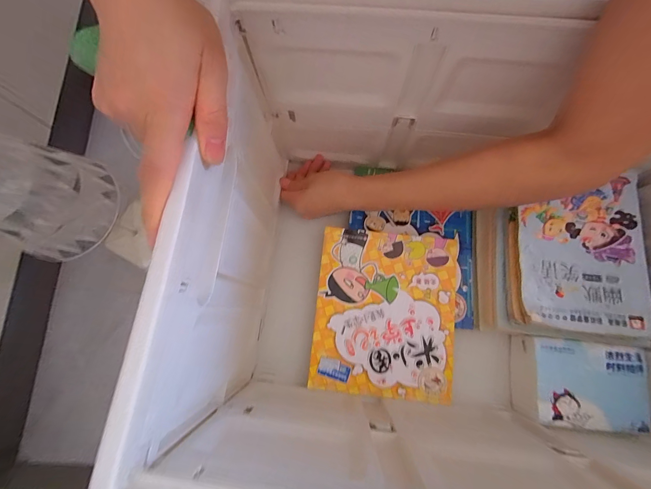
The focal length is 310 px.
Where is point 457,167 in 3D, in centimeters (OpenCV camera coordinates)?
(12.9, -7.5, 30.2)

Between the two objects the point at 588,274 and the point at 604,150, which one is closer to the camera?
the point at 604,150

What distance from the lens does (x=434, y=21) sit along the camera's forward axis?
22.9 centimetres

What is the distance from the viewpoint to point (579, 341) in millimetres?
370

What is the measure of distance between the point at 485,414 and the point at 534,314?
0.127 meters

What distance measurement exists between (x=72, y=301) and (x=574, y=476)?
607mm

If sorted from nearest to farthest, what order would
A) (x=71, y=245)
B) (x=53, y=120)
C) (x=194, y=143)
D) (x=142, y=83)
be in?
(x=142, y=83) → (x=194, y=143) → (x=71, y=245) → (x=53, y=120)

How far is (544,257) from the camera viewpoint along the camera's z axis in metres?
0.362

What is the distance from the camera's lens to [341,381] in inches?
15.36

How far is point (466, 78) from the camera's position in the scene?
28.0cm

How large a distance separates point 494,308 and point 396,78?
288 millimetres

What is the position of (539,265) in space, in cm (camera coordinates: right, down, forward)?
(24.9, 2.4, 35.9)

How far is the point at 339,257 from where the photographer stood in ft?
1.363

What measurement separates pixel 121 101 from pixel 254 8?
0.125 metres

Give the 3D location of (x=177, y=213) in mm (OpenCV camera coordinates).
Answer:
(-87, -18, 183)

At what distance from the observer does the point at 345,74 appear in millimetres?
296

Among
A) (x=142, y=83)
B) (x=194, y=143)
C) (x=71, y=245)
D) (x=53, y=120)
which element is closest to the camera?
(x=142, y=83)

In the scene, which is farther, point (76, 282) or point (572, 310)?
point (76, 282)

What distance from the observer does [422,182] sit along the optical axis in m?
0.324

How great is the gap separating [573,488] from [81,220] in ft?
1.515

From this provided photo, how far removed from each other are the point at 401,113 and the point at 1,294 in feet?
1.670

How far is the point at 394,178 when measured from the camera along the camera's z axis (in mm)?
344

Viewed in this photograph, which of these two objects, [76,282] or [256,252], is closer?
[256,252]
